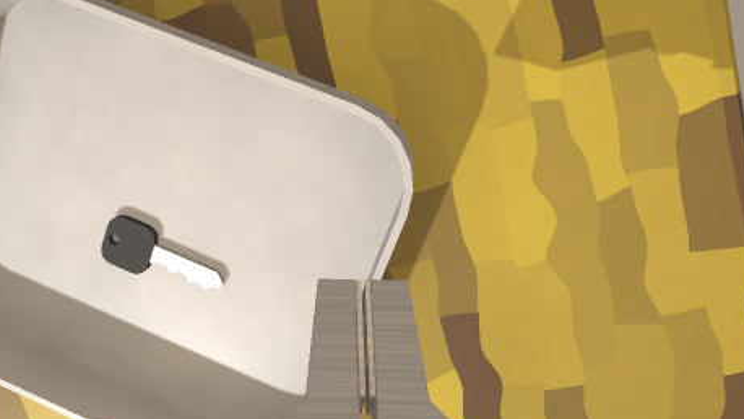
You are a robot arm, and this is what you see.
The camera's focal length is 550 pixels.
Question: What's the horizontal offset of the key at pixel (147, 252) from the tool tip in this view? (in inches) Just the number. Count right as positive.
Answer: -2.7

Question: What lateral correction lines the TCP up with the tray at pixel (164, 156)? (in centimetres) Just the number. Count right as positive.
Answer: -6.3

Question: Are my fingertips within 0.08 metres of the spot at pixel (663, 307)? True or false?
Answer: False.

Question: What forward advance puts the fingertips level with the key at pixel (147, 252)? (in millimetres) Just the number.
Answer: 39

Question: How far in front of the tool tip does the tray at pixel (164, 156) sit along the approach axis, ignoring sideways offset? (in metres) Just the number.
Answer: 0.061

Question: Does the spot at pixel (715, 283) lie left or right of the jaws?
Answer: right

